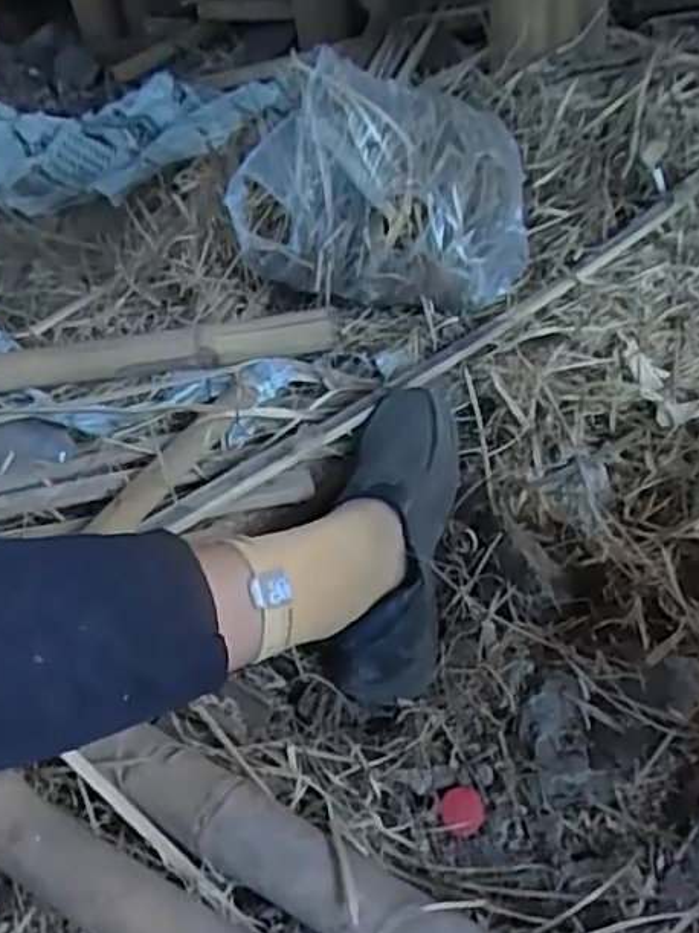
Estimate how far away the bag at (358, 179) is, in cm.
86.6
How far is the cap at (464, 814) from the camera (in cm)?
58.8
